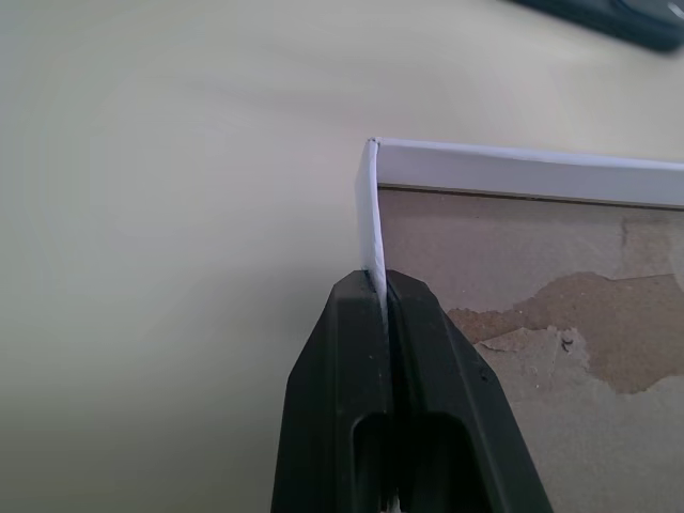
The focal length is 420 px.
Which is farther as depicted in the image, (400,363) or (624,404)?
(624,404)

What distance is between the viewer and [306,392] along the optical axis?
0.062 metres

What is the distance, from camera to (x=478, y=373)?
64 millimetres

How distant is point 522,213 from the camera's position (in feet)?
0.400

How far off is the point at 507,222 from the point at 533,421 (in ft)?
0.174

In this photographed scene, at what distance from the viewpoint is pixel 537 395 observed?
0.104 meters

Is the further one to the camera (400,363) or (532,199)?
(532,199)

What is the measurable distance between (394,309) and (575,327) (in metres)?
0.069

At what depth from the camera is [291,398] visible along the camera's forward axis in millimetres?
63

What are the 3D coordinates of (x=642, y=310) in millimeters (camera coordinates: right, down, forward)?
(88, 16, 120)

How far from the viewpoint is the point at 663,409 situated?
0.108 metres

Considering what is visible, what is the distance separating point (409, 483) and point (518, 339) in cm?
6.0

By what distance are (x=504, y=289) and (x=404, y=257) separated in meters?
0.030

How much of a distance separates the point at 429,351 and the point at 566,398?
2.52 inches

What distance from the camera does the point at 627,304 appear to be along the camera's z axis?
0.120 m

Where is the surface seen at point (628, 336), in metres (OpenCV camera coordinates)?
(0.081, 0.022, 0.116)

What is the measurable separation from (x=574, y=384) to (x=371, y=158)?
7.8 centimetres

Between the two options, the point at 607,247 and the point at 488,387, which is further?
the point at 607,247

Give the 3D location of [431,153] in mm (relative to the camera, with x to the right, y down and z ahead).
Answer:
(23, -25, 103)

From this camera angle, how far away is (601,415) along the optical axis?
0.348 feet

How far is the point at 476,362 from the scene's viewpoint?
0.066 m
